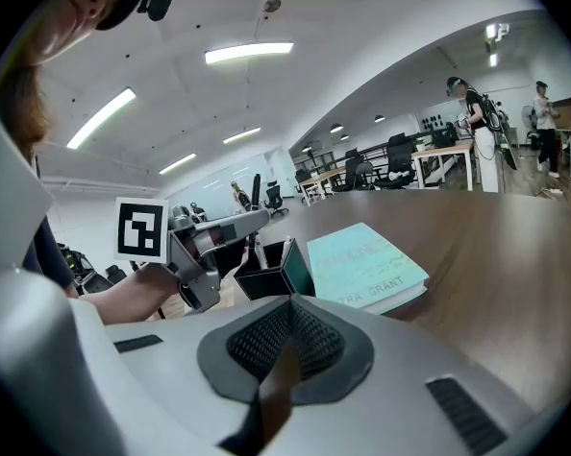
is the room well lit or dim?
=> well lit
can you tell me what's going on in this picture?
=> a wide-angle view from a gripper shows a teal book and a dark open container by a brown table, with someone's arm and another gripper on the left and people standing in a bright office-like room behind.
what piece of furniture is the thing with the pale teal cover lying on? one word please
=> table
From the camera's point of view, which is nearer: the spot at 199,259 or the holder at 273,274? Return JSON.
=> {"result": "spot at 199,259"}
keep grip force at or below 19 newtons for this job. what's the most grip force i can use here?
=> 19 newtons
